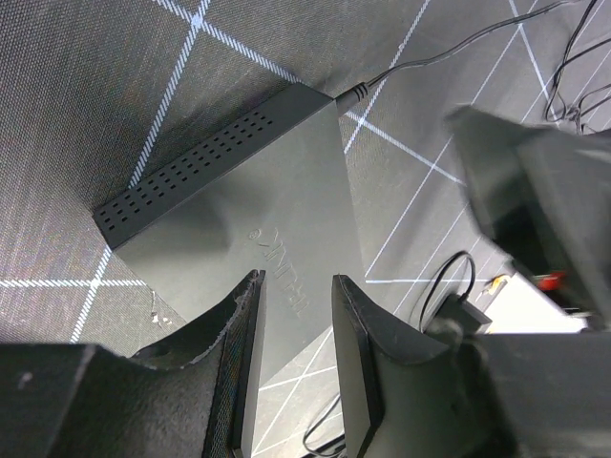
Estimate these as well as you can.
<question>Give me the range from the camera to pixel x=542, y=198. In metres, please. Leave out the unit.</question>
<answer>0.133</answer>
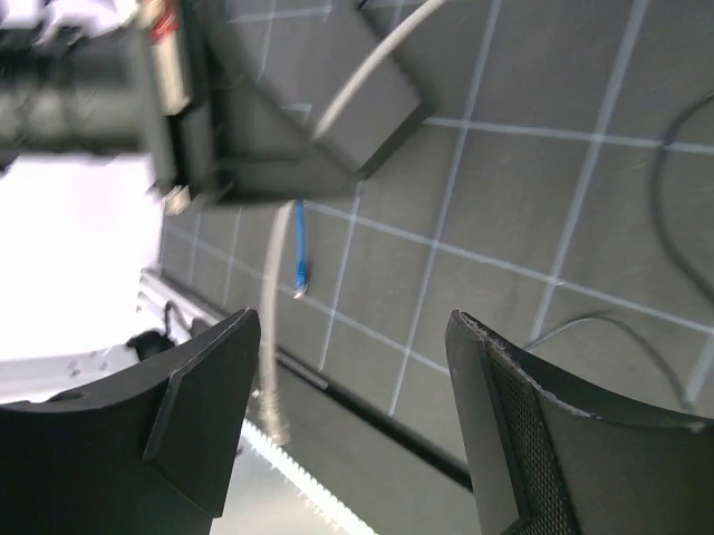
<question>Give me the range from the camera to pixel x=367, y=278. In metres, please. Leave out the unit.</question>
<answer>0.460</answer>
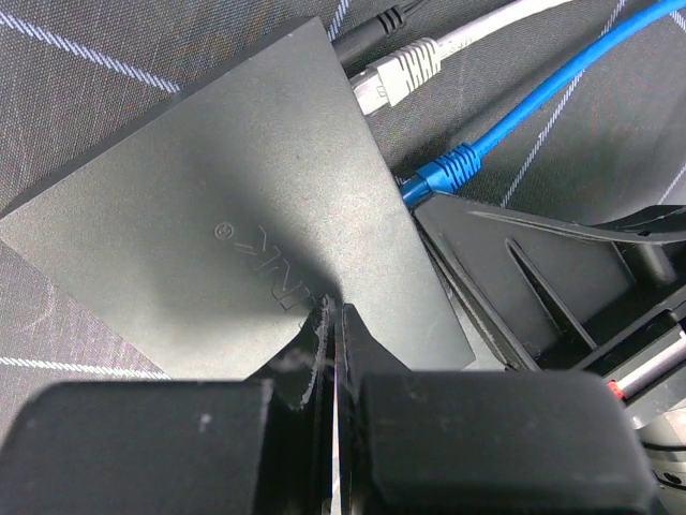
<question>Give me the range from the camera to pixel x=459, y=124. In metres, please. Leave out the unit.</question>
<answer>0.166</answer>
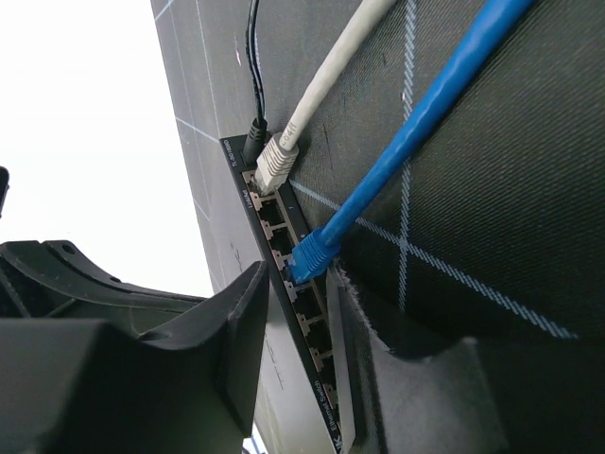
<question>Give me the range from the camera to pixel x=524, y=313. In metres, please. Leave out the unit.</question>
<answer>0.074</answer>
